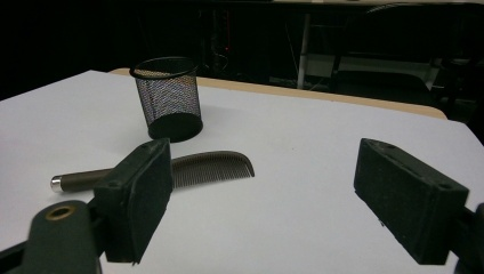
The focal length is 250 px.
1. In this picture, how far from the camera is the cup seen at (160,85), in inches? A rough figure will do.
Roughly 12 inches.
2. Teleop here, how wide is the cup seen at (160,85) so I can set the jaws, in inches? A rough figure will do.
Roughly 3 inches.
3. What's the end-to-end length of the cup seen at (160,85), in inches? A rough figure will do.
Roughly 5 inches.
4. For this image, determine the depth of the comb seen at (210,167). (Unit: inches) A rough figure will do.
Roughly 12 inches.
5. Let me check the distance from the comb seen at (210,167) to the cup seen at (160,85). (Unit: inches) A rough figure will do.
Roughly 5 inches.
